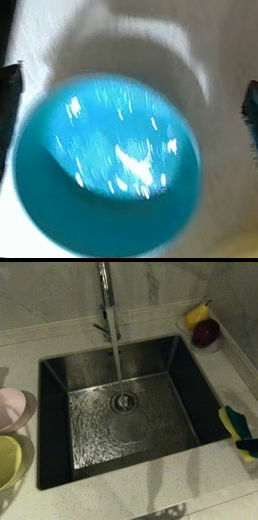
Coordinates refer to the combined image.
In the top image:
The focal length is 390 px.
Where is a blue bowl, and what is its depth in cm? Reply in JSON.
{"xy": [106, 172], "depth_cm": 27.2}
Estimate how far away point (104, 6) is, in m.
0.264
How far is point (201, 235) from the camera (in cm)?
27.9
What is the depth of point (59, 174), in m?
0.268
